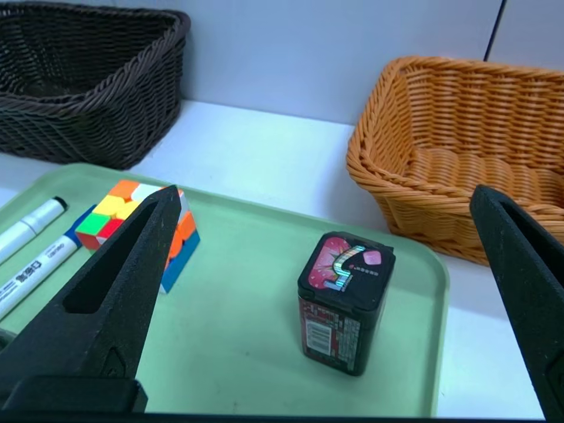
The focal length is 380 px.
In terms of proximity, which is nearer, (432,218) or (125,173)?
(432,218)

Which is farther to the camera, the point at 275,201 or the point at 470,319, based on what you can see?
the point at 275,201

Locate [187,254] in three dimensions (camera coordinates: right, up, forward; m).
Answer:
(-0.076, -0.035, 0.309)

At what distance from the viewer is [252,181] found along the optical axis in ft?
1.270

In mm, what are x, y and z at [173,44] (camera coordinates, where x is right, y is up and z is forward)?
(-109, 167, 388)

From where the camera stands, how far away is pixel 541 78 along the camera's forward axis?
1.048ft

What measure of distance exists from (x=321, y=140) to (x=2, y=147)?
35.2cm

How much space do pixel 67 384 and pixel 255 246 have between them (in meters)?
0.263

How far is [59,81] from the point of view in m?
0.524

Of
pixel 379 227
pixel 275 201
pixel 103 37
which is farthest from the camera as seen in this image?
pixel 103 37

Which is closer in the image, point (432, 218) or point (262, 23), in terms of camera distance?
point (432, 218)

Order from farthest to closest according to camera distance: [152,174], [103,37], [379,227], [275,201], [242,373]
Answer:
[103,37]
[152,174]
[275,201]
[379,227]
[242,373]

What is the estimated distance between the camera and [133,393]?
62 mm

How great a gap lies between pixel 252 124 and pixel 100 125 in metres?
0.178

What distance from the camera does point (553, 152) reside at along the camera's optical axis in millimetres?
342

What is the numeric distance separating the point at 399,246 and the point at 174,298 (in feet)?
0.592

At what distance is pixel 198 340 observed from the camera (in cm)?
26.3

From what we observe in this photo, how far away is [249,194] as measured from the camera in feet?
1.225

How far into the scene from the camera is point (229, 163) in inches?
16.22

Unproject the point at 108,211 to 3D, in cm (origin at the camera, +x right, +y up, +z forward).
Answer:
(-12.4, 0.0, 27.5)

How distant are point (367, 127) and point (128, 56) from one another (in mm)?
325

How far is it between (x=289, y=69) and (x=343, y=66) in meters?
0.062

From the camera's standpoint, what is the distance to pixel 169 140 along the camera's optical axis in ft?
1.470
